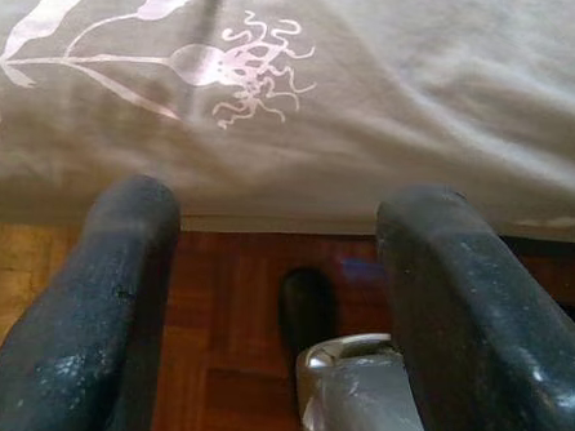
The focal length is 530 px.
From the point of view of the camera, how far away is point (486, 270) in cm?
7.1

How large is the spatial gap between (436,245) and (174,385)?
0.70 meters

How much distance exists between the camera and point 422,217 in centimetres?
9.0

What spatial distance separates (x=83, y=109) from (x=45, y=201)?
0.07 m

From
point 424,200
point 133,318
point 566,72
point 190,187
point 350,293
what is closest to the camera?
point 133,318

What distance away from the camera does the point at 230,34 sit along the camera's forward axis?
0.25 meters

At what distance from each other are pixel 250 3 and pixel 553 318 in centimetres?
22.1

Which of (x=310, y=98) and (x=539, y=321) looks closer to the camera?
(x=539, y=321)

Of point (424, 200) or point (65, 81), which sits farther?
point (65, 81)

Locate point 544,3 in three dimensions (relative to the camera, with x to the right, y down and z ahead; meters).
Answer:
(0.119, -0.099, 0.244)

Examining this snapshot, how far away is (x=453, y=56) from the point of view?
0.25 meters

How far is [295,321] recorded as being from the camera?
0.70 m

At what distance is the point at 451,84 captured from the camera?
0.25 m

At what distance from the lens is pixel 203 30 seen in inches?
9.78

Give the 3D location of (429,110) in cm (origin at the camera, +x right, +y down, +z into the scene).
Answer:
(6.7, -5.0, 25.0)

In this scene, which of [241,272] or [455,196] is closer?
[455,196]

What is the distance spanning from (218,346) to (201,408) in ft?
0.28

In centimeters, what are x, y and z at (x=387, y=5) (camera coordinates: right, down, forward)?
(4.7, -10.0, 24.5)

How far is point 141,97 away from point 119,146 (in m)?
0.03

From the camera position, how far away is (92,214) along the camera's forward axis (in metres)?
0.08

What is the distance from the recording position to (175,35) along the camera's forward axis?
0.25 m

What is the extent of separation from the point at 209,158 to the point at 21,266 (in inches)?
22.70

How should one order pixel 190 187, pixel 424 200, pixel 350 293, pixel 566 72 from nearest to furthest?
pixel 424 200
pixel 566 72
pixel 190 187
pixel 350 293
